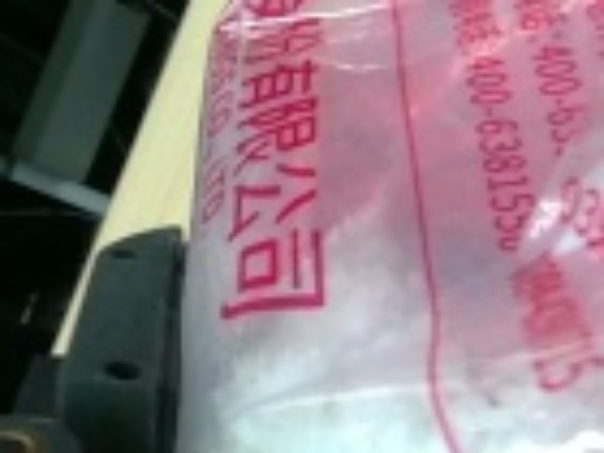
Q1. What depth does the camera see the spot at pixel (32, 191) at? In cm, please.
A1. Estimated at 156.3cm.

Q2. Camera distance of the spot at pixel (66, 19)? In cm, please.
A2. About 163.1cm from the camera.

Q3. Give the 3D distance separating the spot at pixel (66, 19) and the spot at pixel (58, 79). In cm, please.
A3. Best guess: 11.1cm.

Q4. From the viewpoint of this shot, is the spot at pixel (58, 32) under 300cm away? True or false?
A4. True.

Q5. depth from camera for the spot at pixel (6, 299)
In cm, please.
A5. Estimated at 163.1cm.

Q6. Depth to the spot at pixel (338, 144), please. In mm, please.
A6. Estimated at 93mm.

